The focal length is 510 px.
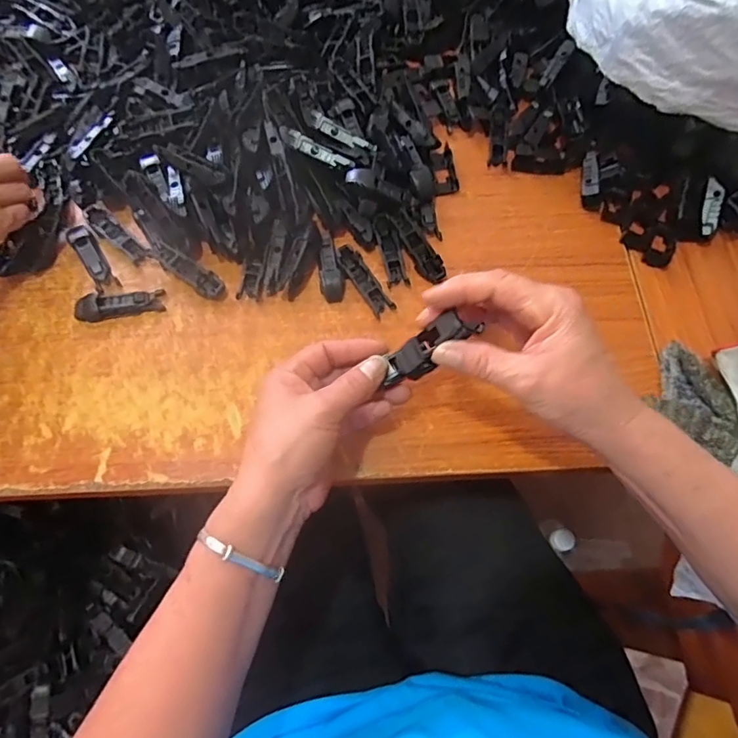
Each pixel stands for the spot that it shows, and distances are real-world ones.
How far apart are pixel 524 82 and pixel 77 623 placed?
81.0 cm

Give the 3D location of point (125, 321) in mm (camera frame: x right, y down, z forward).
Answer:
(-209, -41, 438)

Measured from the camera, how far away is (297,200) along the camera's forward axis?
17.33 inches

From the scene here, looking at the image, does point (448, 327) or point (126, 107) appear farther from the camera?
point (126, 107)

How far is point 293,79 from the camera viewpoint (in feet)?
1.641

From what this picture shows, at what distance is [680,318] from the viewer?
458 mm

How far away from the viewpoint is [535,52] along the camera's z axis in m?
0.545

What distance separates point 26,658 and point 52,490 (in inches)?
15.78

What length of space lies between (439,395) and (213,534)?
206 millimetres

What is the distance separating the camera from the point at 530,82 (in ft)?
1.739

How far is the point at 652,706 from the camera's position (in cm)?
84.1

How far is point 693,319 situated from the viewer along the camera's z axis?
0.458m

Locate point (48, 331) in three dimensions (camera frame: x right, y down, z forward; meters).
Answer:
(-0.270, -0.031, 0.433)

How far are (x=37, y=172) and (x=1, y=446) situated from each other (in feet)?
0.843

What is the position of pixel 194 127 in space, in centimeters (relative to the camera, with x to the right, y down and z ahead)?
(-15.8, -21.9, 46.5)

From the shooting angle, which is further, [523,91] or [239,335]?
[523,91]

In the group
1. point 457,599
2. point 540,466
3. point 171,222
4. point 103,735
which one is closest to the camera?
point 103,735

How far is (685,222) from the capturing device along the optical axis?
478mm

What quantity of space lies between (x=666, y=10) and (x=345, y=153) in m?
0.262

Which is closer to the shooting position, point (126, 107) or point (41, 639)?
point (126, 107)

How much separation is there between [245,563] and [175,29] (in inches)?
19.42

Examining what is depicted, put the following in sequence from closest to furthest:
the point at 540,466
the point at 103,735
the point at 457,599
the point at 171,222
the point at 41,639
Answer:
the point at 103,735, the point at 540,466, the point at 171,222, the point at 457,599, the point at 41,639

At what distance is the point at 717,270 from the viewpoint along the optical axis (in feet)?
1.576
